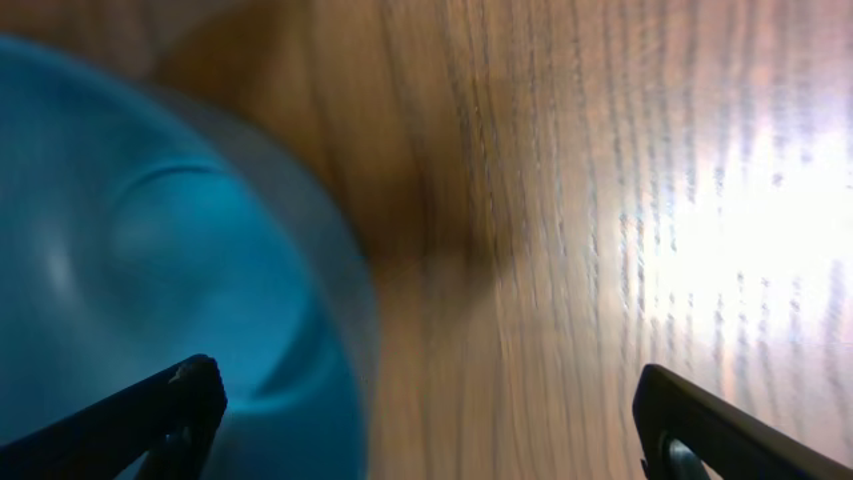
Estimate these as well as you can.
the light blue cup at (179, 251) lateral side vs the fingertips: left
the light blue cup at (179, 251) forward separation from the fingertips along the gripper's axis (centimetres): 7.2
